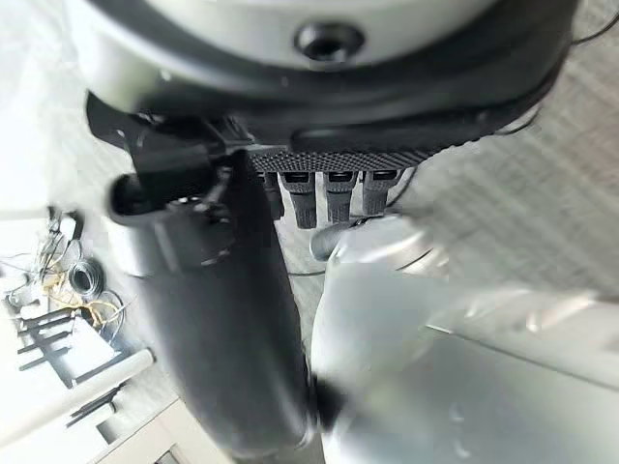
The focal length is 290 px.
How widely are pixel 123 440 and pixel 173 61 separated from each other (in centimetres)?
104.7

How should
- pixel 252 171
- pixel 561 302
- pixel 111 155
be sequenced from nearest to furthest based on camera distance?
pixel 252 171 → pixel 561 302 → pixel 111 155

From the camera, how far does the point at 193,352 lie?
0.216 feet

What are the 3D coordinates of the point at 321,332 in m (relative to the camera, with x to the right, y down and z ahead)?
(0.006, 0.043, 0.139)

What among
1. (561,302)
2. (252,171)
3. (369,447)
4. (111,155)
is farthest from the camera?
(111,155)

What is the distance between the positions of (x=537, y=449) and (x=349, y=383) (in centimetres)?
6.5

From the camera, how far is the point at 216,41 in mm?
45

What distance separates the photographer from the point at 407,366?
117 millimetres

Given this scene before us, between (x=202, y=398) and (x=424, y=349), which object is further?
(x=424, y=349)

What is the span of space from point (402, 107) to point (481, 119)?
0.056 ft

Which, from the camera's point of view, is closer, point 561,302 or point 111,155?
point 561,302

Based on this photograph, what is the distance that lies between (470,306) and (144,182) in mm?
160

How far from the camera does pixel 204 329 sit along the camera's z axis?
0.210 feet

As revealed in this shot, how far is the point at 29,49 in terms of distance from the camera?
952 millimetres

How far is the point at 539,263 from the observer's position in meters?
0.580

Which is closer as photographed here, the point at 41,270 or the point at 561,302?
the point at 561,302

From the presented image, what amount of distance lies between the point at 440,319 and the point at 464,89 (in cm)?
11.0

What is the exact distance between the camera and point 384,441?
94 millimetres

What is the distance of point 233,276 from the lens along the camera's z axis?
0.205 ft

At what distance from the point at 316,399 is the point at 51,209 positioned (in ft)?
4.676

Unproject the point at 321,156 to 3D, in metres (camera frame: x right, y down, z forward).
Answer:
(0.004, -0.026, 0.087)

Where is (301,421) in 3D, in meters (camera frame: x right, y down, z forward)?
(-0.002, 0.054, 0.087)

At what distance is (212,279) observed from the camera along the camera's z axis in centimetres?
6.1
